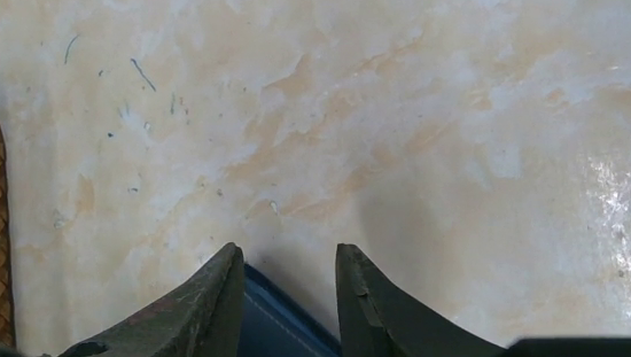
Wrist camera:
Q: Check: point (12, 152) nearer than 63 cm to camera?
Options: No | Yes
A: Yes
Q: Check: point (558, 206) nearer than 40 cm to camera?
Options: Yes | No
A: Yes
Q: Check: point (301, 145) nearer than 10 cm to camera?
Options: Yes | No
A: No
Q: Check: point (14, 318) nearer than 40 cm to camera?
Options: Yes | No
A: Yes
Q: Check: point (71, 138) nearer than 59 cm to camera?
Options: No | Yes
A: Yes
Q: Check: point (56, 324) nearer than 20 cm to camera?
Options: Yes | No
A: No
